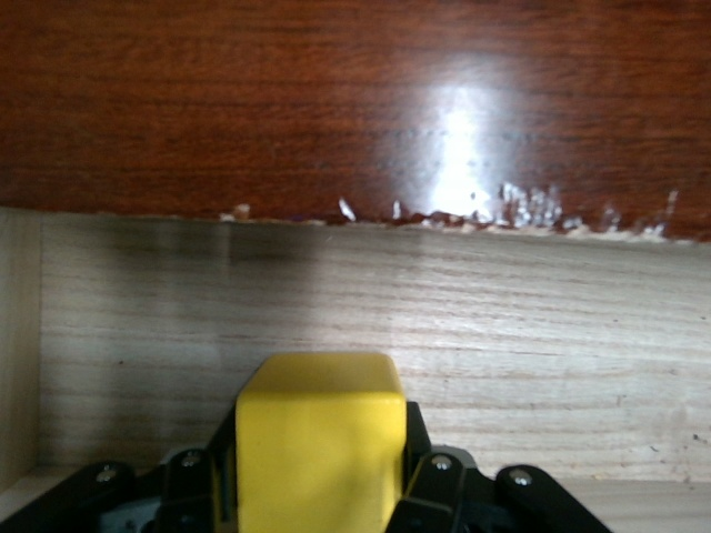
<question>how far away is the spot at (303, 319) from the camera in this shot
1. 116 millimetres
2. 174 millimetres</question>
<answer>2. 174 millimetres</answer>
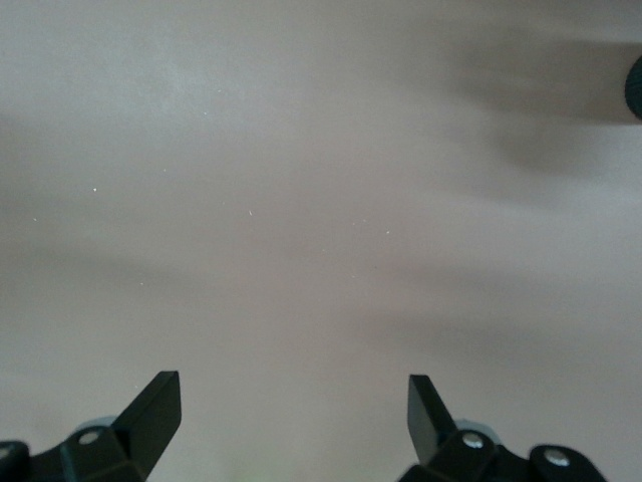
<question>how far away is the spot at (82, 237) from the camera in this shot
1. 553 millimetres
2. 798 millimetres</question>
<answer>1. 553 millimetres</answer>
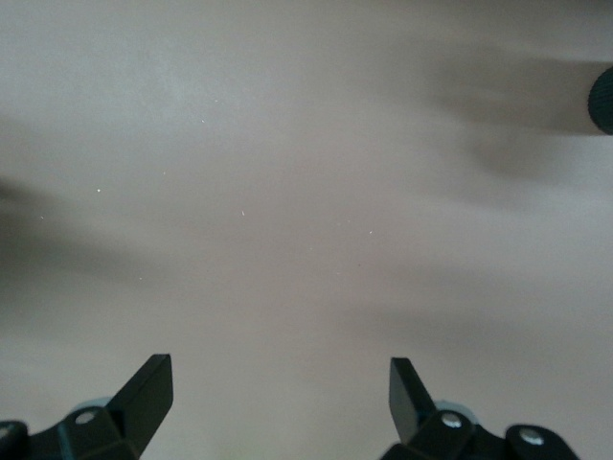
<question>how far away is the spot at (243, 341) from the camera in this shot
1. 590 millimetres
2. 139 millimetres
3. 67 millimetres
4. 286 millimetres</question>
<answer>1. 590 millimetres</answer>
